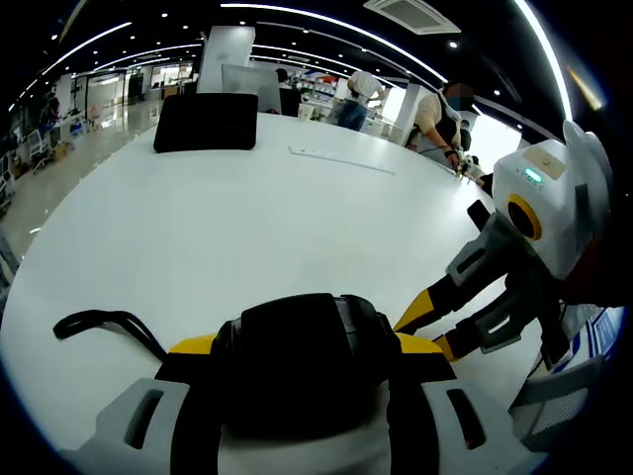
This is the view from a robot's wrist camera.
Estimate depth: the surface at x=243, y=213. 24.8 cm
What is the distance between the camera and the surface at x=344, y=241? 25.5 cm
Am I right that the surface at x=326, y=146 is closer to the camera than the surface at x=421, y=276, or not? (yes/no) No
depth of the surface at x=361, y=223 29.9 cm
